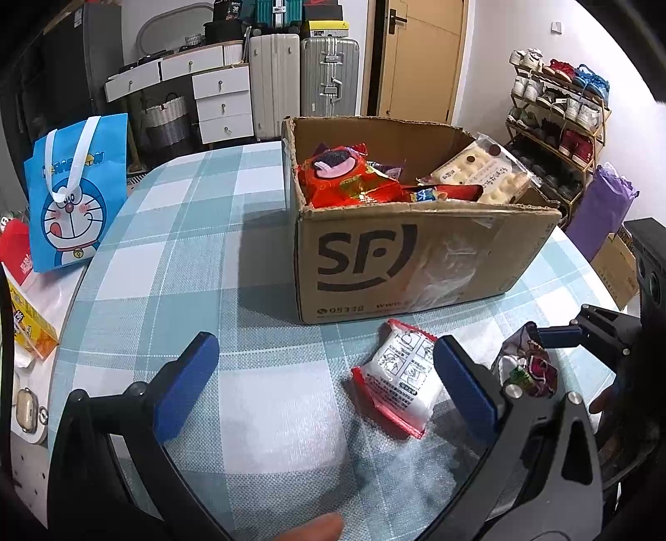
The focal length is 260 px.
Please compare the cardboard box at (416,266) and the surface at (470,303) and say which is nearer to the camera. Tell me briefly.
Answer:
The cardboard box at (416,266) is closer to the camera.
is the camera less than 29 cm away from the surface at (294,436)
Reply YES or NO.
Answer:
YES
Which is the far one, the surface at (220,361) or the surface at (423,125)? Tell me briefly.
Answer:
I think the surface at (423,125).
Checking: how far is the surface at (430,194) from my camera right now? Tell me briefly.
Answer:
The camera is 13.8 cm from the surface at (430,194).
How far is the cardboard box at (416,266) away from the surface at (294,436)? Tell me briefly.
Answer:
Just about 12.7 cm.
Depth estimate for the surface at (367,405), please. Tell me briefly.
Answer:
Close to 14.5 cm.
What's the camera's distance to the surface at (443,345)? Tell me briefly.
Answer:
About 9.8 cm from the camera.
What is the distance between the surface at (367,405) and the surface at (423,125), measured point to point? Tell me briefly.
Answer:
25.8 cm or so.
